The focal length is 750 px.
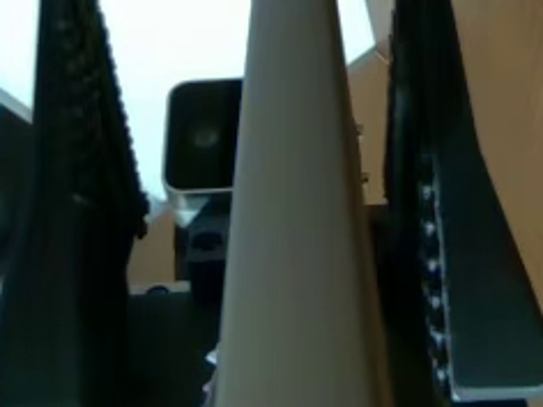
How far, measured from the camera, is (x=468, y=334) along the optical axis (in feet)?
0.422

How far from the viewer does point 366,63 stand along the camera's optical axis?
98.1 cm

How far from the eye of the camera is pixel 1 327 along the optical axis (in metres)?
0.134

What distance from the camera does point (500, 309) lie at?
0.420ft

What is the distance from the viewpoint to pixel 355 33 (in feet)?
2.968

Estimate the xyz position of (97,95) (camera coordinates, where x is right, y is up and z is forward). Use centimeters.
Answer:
(-3.3, 2.1, 14.2)

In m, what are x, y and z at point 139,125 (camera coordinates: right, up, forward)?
(-0.141, 0.085, 0.806)

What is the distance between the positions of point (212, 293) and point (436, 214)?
65 millimetres

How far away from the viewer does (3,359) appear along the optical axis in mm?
133

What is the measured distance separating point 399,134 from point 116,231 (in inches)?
2.45

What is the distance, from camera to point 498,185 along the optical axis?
89.1cm

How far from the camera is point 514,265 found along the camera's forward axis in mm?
127

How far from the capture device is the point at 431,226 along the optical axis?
0.419ft

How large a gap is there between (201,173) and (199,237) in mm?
29

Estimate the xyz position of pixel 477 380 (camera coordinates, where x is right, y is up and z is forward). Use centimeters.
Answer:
(3.5, -3.0, 13.0)
